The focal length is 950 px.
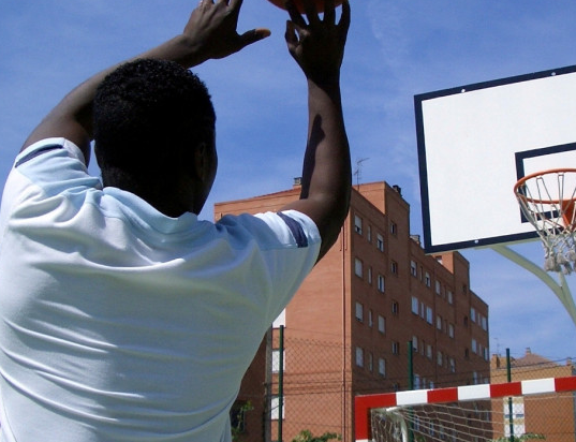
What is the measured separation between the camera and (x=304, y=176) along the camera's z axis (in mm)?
1715

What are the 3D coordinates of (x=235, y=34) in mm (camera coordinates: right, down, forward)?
(-103, -366, 1875)

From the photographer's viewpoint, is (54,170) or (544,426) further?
(544,426)

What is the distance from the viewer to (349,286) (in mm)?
46520

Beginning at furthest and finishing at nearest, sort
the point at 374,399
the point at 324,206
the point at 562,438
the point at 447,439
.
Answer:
the point at 562,438
the point at 447,439
the point at 374,399
the point at 324,206

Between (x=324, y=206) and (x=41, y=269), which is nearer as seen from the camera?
(x=41, y=269)

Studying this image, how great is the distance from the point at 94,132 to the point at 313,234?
39 centimetres

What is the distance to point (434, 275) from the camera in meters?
60.5

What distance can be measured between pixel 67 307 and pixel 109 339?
0.25ft

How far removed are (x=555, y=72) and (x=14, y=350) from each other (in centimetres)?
951

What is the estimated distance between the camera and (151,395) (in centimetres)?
133

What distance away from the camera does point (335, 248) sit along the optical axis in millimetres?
45972

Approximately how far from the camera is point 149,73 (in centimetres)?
146

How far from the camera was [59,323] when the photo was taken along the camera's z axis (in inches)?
52.8

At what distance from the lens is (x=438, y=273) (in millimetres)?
61160

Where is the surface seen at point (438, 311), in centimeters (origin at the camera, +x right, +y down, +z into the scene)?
(951, 574, 6015)

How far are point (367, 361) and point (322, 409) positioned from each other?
703 centimetres

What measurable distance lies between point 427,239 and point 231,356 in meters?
8.57

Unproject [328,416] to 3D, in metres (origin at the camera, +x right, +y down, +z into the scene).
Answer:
(1.71, 8.20, 39.86)

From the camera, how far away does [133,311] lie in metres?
1.35

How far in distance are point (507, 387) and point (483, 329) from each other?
62.9 m

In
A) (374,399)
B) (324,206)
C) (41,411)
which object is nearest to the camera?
(41,411)

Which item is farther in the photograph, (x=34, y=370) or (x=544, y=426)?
(x=544, y=426)
